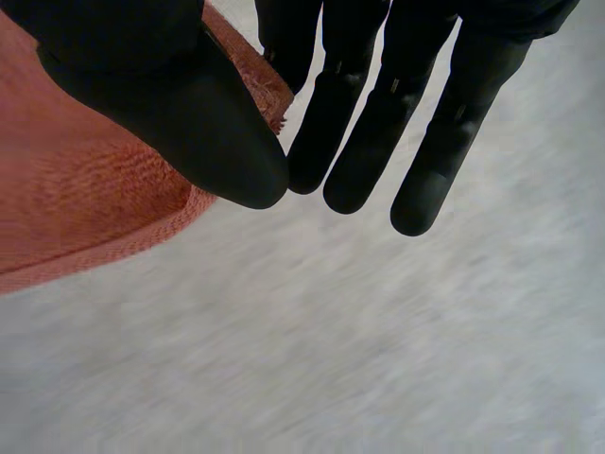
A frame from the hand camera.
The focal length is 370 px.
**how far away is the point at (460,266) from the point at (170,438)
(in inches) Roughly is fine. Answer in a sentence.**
The direct distance between the point at (170,438) and the point at (460,266) works out to 21 inches.

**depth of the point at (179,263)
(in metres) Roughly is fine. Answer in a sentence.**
From where the picture was taken, the point at (179,263) is about 0.49 metres away.

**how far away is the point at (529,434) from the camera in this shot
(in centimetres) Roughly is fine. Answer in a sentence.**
From the viewpoint of this photo, the point at (529,434) is 68 centimetres away.

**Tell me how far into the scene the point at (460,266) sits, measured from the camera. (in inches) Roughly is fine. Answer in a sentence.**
Seen from the camera, the point at (460,266) lies at a depth of 26 inches.

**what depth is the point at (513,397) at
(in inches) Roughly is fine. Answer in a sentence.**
Looking through the camera, the point at (513,397) is about 26 inches away.

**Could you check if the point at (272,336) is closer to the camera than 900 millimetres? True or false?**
True

